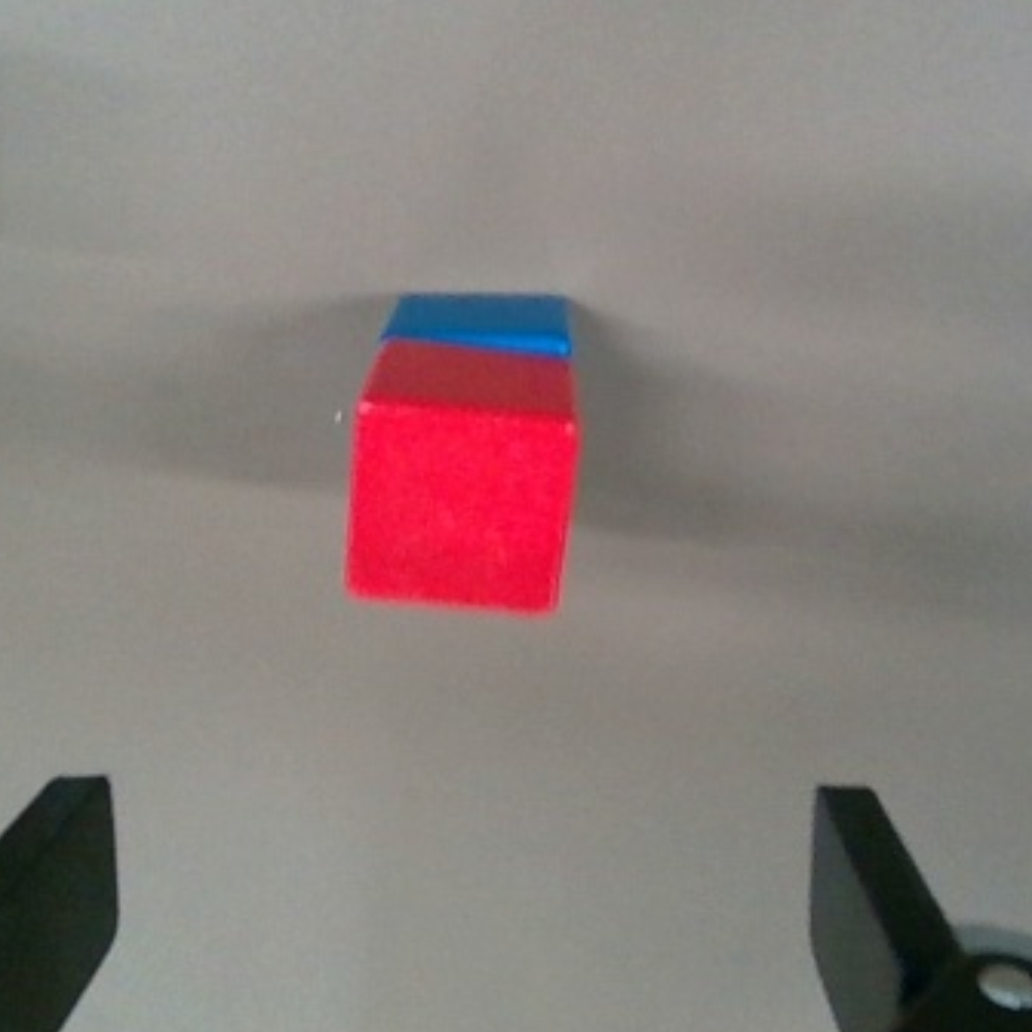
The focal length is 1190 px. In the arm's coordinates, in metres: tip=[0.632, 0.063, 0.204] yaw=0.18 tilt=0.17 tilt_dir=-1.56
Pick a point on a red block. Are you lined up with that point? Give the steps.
Red block: pixel (462, 480)
Spot straight below the gripper: (515, 504)
Offset right in the image ≈ -0.012 m
Offset up in the image ≈ 0.006 m
Image right, in the arm's axes = (cos(yaw), sin(yaw)) = (cos(0.18), sin(0.18)) = (0.984, 0.179)
Image up, in the arm's axes = (-sin(yaw), cos(yaw)) = (-0.179, 0.984)
Move = offset right · image right + offset up · image up = -0.012 · (0.984, 0.179) + 0.006 · (-0.179, 0.984) = (-0.013, 0.004) m
Target = tip + move = (0.632, 0.063) + (-0.013, 0.004) = (0.619, 0.067) m
Length of the move = √((-0.013)² + 0.004²) = 0.014 m
Lined up (within 0.02 m)? 0.014 < 0.02, so yes
